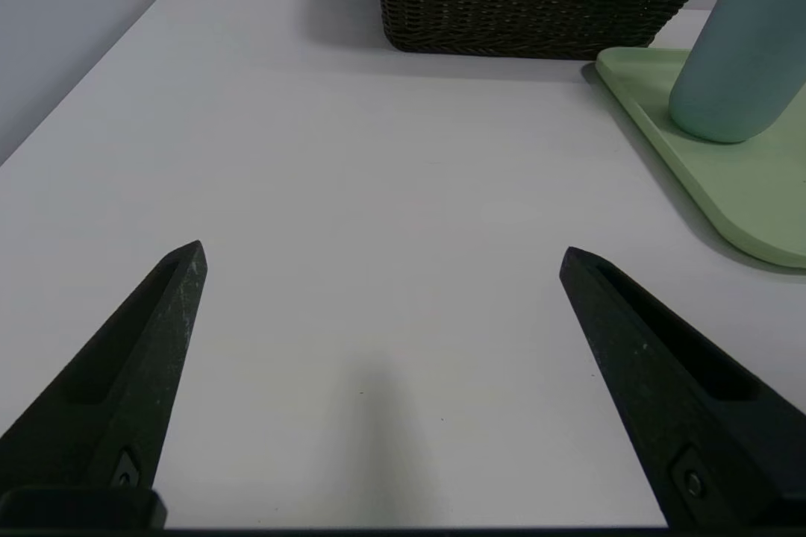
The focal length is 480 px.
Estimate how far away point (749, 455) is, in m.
0.066
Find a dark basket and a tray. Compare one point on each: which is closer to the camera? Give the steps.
Dark basket: at (529, 28), depth: about 41.3 cm
Tray: at (751, 181), depth: about 30.5 cm
Compare the depths: 30.5 < 41.3
Closer: tray
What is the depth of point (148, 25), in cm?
47.3
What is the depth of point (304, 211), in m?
0.278
